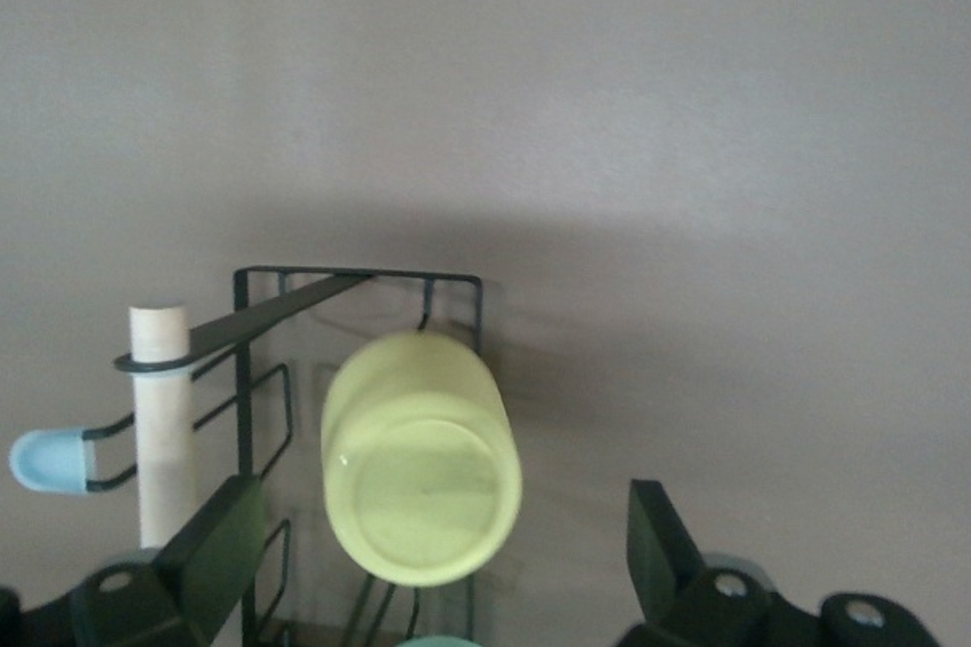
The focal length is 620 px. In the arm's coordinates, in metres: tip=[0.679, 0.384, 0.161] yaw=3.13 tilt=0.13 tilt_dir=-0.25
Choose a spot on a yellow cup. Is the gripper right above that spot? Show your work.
Yellow cup: at (422, 456)
Going straight down, the gripper lands at: (468, 454)
Error right in the picture ≈ -0.014 m
Error up in the picture ≈ -0.001 m
Picture right, in the arm's axes = (cos(yaw), sin(yaw)) = (cos(3.13), sin(3.13)) = (-1.000, 0.012)
Picture up, in the arm's axes = (-sin(yaw), cos(yaw)) = (-0.012, -1.000)
Move = error right * picture right + error up * picture up = -0.014 * (-1.000, 0.012) + (-0.001) * (-0.012, -1.000) = (0.014, 0.001) m
Target = tip + move = (0.679, 0.384) + (0.014, 0.001) = (0.693, 0.385) m
Length of the move = sqrt(0.014^2 + 0.001^2) = 0.014 m
Lined up (within 0.02 m)? 0.014 < 0.02, so yes
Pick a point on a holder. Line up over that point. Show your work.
Holder: at (283, 309)
Going straight down, the gripper lands at: (468, 454)
Error right in the picture ≈ -0.075 m
Error up in the picture ≈ 0.038 m
Picture right, in the arm's axes = (cos(yaw), sin(yaw)) = (cos(3.13), sin(3.13)) = (-1.000, 0.012)
Picture up, in the arm's axes = (-sin(yaw), cos(yaw)) = (-0.012, -1.000)
Move = error right * picture right + error up * picture up = -0.075 * (-1.000, 0.012) + 0.038 * (-0.012, -1.000) = (0.075, -0.039) m
Target = tip + move = (0.679, 0.384) + (0.075, -0.039) = (0.754, 0.345) m
Length of the move = sqrt(0.075^2 + (-0.039)^2) = 0.085 m
Lined up before the move (within 0.02 m)? 0.085 >= 0.02, so no
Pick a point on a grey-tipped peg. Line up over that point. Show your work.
Grey-tipped peg: at (48, 456)
Going straight down, the gripper lands at: (468, 454)
Error right in the picture ≈ -0.127 m
Error up in the picture ≈ 0.001 m
Picture right, in the arm's axes = (cos(yaw), sin(yaw)) = (cos(3.13), sin(3.13)) = (-1.000, 0.012)
Picture up, in the arm's axes = (-sin(yaw), cos(yaw)) = (-0.012, -1.000)
Move = error right * picture right + error up * picture up = -0.127 * (-1.000, 0.012) + 0.001 * (-0.012, -1.000) = (0.127, -0.003) m
Target = tip + move = (0.679, 0.384) + (0.127, -0.003) = (0.806, 0.381) m
Length of the move = sqrt(0.127^2 + (-0.003)^2) = 0.127 m
Lined up before the move (within 0.02 m)? 0.127 >= 0.02, so no
